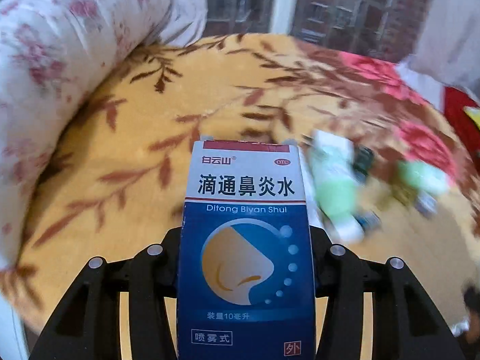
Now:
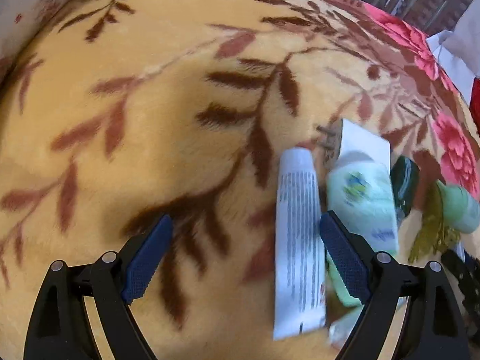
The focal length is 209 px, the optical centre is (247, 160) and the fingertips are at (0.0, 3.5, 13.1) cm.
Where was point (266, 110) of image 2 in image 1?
[275, 130]
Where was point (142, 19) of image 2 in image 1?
[189, 81]
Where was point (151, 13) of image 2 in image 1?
[194, 77]
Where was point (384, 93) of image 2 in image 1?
[351, 115]
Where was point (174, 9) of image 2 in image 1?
[209, 75]
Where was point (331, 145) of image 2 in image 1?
[312, 144]
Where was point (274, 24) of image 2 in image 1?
[274, 82]
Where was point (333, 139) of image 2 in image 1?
[313, 141]
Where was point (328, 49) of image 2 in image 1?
[311, 94]
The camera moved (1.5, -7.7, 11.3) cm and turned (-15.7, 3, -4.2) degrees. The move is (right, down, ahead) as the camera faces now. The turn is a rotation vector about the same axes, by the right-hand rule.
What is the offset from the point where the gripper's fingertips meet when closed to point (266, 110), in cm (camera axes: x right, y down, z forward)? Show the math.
Match in image 1: (275, 130)
Lens distortion: small
With the camera's turn undone = (275, 130) rotated by (15.7, -3, 4.2) degrees = (270, 70)
Disparity in y = 70 - 110 = -40 px
Pixels from centre = 70 - 160 = -90 px
Depth = (focal length * move down - pixels from centre * move ahead) / disparity = (209 * (-7.7) - (-90) * 11.3) / (-40) = (-1609.3 - (-1017)) / (-40) = -592.3 / (-40) = 14.8 cm
Right of the camera ~ 1.3 cm
Down from the camera ~ -3.7 cm
From the fingertips = (right, down, depth) - fingertips = (1.3, -3.7, 14.8) - (0.0, 3.5, 13.1) = (1.3, -7.2, 1.7) cm
Would closing now pinch that exact spot? no
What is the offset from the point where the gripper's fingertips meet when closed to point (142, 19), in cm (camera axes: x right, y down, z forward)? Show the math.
Match in image 1: (189, 81)
Lens distortion: too large to triangulate
Depth ~ 17.5 cm
Right of the camera ~ -11.9 cm
Down from the camera ~ -16.0 cm
From the fingertips = (right, down, depth) - fingertips = (-11.9, -16.0, 17.5) - (0.0, 3.5, 13.1) = (-11.9, -19.5, 4.4) cm
Would closing now pinch that exact spot? no
